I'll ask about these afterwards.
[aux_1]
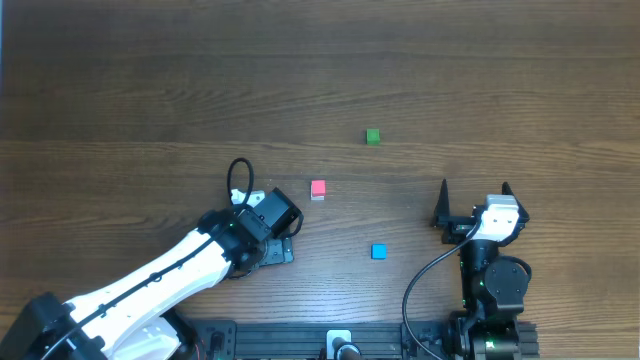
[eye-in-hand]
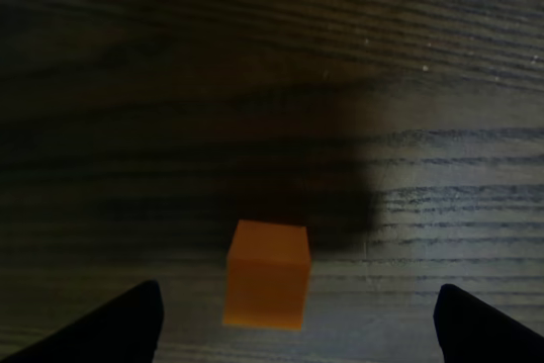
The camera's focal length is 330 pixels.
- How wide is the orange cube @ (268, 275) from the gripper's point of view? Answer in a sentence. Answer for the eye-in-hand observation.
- It's about 24 mm across.
